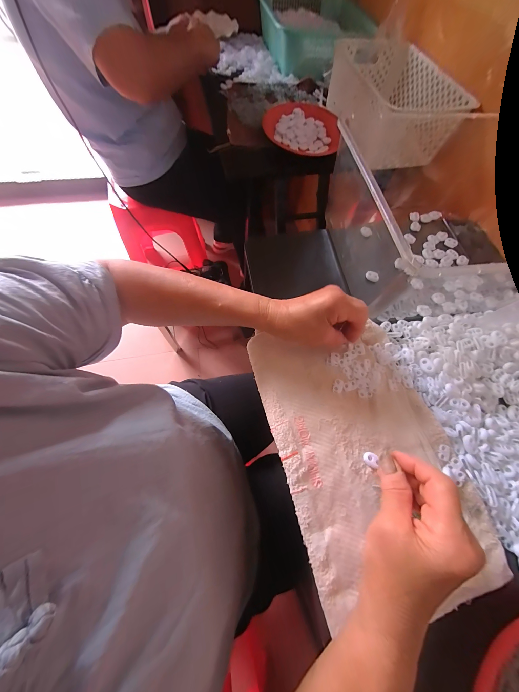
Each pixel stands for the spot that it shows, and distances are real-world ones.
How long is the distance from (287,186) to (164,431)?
0.678 m

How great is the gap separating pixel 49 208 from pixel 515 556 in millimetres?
2288

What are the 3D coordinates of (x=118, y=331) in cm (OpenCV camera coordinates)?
(-18.0, -1.9, 29.1)

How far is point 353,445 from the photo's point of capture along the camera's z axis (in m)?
0.285

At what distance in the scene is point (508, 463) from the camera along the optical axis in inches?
10.85

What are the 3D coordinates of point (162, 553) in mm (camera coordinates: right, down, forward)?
(-77, 164, 181)

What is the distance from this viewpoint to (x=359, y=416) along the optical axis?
29.7 centimetres

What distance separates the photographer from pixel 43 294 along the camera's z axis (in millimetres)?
201

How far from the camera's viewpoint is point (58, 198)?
4.636 feet

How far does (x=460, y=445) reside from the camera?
285 millimetres

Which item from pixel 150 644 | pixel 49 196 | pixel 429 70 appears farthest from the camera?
pixel 49 196

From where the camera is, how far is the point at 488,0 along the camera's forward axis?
1.683 ft

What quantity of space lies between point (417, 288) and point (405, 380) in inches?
7.12

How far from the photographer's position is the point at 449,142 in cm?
48.5

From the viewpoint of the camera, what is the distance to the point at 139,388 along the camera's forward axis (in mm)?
255

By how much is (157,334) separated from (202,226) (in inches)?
24.50

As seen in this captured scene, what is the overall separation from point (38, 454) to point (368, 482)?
1.014ft

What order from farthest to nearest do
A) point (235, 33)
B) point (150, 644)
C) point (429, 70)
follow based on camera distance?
point (235, 33)
point (429, 70)
point (150, 644)

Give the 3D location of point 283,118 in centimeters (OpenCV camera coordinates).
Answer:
(5.8, -54.6, 54.9)

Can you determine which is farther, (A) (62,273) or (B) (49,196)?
(B) (49,196)

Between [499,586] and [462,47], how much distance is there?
1108 millimetres

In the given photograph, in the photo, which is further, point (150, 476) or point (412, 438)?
point (412, 438)

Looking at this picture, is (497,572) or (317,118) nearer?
(497,572)
